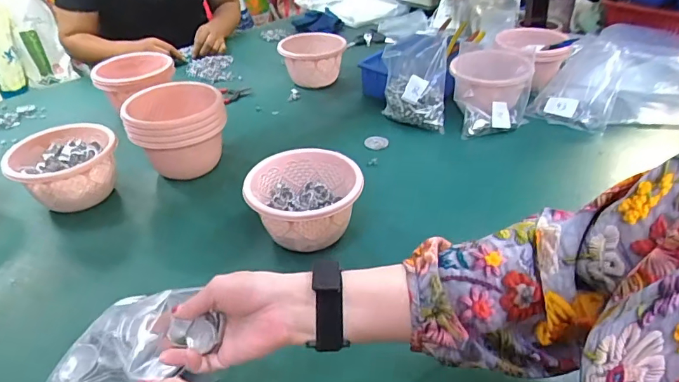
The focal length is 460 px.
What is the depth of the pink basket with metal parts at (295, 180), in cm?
61.8
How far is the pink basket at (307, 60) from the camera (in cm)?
108.4
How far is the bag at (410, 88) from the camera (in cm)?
87.1
